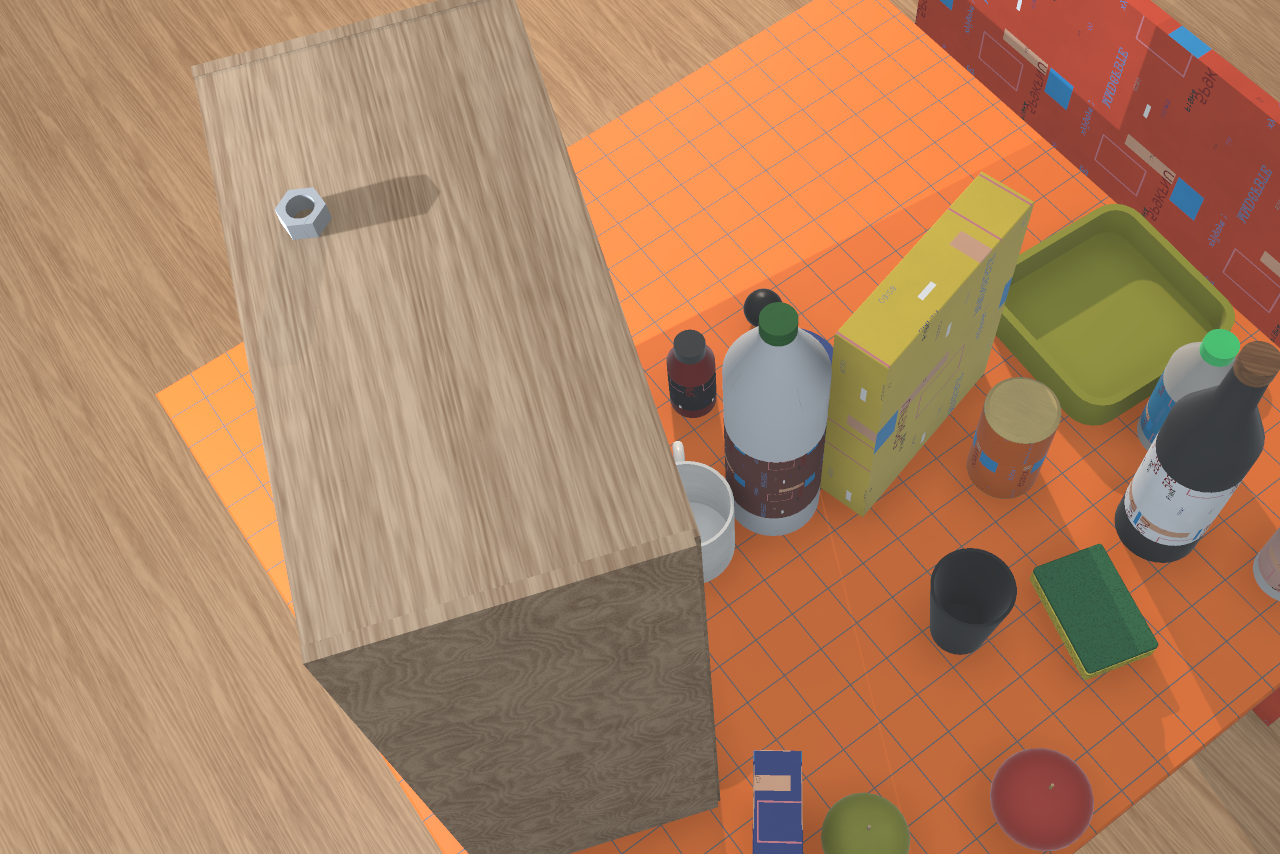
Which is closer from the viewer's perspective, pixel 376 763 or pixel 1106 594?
pixel 1106 594

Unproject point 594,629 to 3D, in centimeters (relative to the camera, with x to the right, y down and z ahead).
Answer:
(-2.5, 11.0, 76.6)

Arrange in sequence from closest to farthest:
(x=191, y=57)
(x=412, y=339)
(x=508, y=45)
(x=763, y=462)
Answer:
(x=412, y=339) → (x=508, y=45) → (x=763, y=462) → (x=191, y=57)

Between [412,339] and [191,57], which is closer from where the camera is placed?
[412,339]

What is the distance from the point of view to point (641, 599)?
2.456ft

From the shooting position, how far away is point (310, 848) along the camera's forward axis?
6.848 feet

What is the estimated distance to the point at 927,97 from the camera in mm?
1555

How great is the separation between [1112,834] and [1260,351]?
3.897ft

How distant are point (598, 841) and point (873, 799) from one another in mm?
233

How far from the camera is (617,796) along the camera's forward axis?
3.555 ft

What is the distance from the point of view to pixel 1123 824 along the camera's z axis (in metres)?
2.025

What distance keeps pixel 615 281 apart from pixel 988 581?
49.8cm

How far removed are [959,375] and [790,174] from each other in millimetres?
338

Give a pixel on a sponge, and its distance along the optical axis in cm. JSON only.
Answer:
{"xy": [1093, 611], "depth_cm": 124.4}

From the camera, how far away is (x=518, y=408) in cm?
75.2

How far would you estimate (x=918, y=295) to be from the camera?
1111 millimetres

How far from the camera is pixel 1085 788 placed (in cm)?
113.4

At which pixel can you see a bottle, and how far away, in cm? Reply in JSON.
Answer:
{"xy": [1197, 460], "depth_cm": 112.3}

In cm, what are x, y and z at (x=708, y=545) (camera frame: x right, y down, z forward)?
(6.0, 10.3, 123.5)
